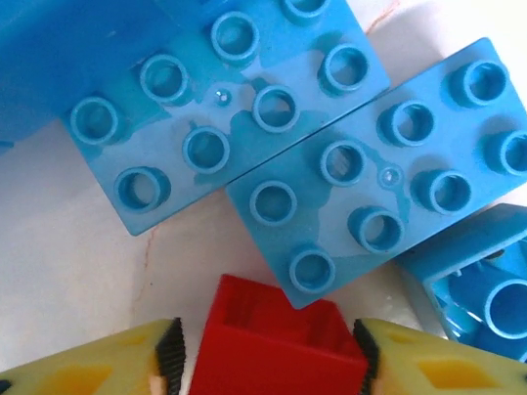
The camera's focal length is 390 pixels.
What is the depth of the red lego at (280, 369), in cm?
7.4
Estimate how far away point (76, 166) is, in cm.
9.8
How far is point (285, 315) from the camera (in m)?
0.083
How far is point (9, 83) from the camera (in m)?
0.055
